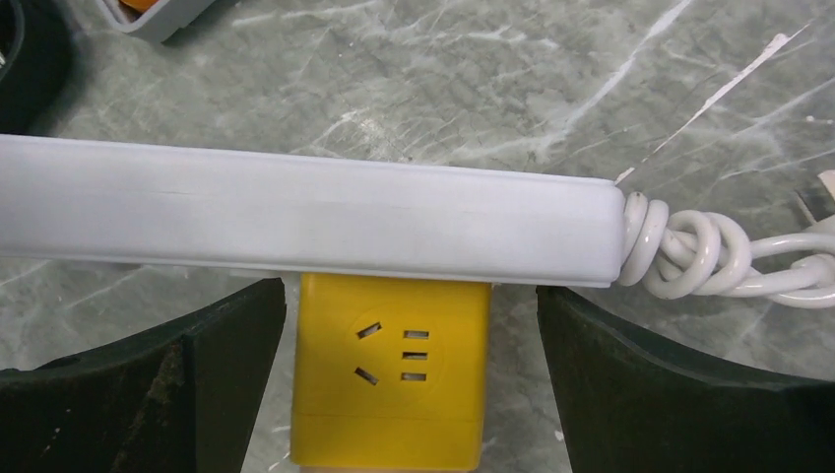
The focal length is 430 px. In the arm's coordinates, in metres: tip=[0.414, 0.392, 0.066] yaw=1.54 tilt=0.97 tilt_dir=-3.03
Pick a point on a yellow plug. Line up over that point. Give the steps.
Yellow plug: pixel (392, 395)
Going straight down, the gripper lands at: (408, 288)
Offset right in the image ≈ 0.000 m
Offset up in the image ≈ -0.031 m
Image right, in the arm's axes = (cos(yaw), sin(yaw)) = (cos(1.54), sin(1.54)) = (0.031, 1.000)
Image up, in the arm's axes = (-sin(yaw), cos(yaw)) = (-1.000, 0.031)
Move = offset right × image right + offset up × image up = 0.000 × (0.031, 1.000) + (-0.031) × (-1.000, 0.031) = (0.031, -0.001) m
Target = tip + move = (0.414, 0.392) + (0.031, -0.001) = (0.445, 0.391) m
Length of the move = √(0.031² + (-0.001)²) = 0.031 m
Lined up before moving (within 0.02 m)? 0.031 ≥ 0.02, so no
